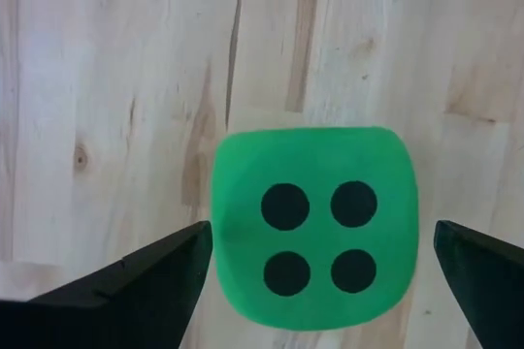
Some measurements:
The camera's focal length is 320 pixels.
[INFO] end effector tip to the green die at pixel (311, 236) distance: 0.2 inches.
